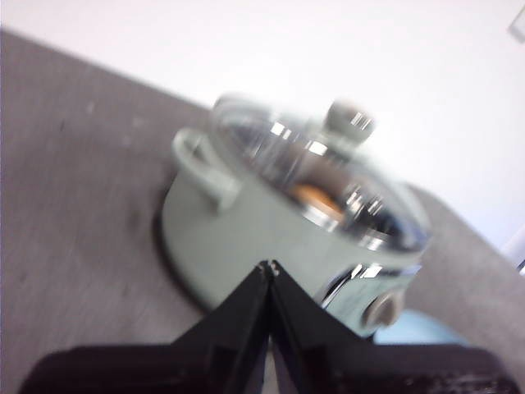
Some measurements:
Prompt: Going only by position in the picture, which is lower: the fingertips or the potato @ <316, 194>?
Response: The fingertips.

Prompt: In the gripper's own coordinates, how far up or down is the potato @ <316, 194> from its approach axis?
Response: Down 64 millimeters.

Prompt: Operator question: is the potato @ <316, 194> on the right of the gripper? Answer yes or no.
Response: Yes.

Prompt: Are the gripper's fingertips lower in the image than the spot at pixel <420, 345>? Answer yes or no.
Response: No.

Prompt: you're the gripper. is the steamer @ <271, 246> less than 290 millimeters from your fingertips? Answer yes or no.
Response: Yes.

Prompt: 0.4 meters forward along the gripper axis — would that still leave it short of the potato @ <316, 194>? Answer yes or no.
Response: No.

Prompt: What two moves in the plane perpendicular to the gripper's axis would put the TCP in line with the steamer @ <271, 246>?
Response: Right 2 millimeters and down 56 millimeters.

